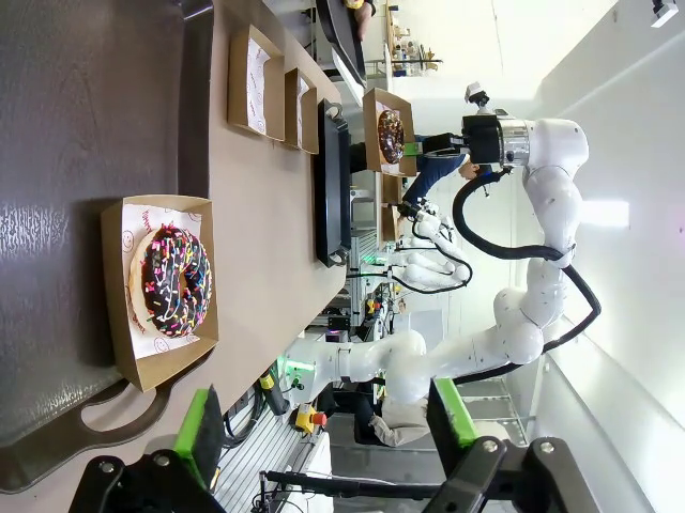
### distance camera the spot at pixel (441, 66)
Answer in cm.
About 437.7 centimeters.

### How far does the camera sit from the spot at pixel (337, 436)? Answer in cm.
About 406.5 centimeters.

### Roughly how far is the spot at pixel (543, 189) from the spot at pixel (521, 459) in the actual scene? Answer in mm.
About 631 millimeters.

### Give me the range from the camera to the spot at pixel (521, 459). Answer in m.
About 0.088 meters.

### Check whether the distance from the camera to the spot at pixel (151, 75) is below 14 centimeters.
No.

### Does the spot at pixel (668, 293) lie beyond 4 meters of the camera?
No.

